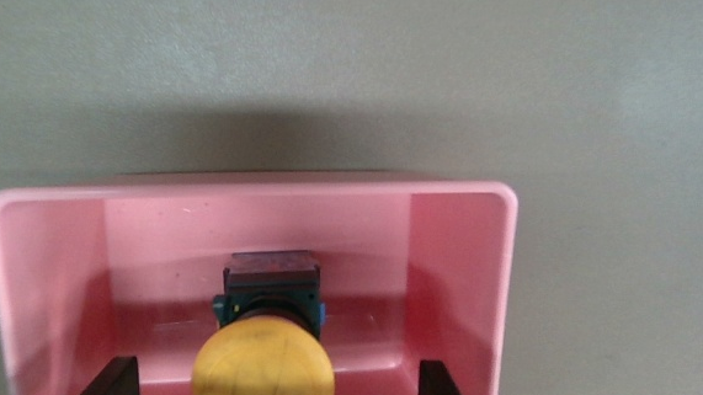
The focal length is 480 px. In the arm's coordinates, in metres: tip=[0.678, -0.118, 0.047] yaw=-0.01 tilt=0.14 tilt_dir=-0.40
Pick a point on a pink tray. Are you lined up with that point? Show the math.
Pink tray: at (105, 270)
Going straight down, the gripper lands at: (283, 372)
Offset right in the picture ≈ -0.067 m
Offset up in the picture ≈ 0.028 m
Picture right, in the arm's axes = (cos(yaw), sin(yaw)) = (cos(-0.01), sin(-0.01)) = (1.000, -0.010)
Picture up, in the arm's axes = (-sin(yaw), cos(yaw)) = (0.010, 1.000)
Move = offset right × picture right + offset up × picture up = -0.067 × (1.000, -0.010) + 0.028 × (0.010, 1.000) = (-0.067, 0.029) m
Target = tip + move = (0.678, -0.118) + (-0.067, 0.029) = (0.611, -0.089) m
Length of the move = √((-0.067)² + 0.029²) = 0.073 m
Lined up (within 0.02 m)? 0.073 ≥ 0.02, so no
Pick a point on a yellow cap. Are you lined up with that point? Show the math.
Yellow cap: at (264, 374)
Going straight down, the gripper lands at: (283, 372)
Offset right in the picture ≈ -0.007 m
Offset up in the picture ≈ 0.021 m
Picture right, in the arm's axes = (cos(yaw), sin(yaw)) = (cos(-0.01), sin(-0.01)) = (1.000, -0.010)
Picture up, in the arm's axes = (-sin(yaw), cos(yaw)) = (0.010, 1.000)
Move = offset right × picture right + offset up × picture up = -0.007 × (1.000, -0.010) + 0.021 × (0.010, 1.000) = (-0.007, 0.021) m
Target = tip + move = (0.678, -0.118) + (-0.007, 0.021) = (0.671, -0.097) m
Length of the move = √((-0.007)² + 0.021²) = 0.022 m
Lined up (within 0.02 m)? 0.022 ≥ 0.02, so no
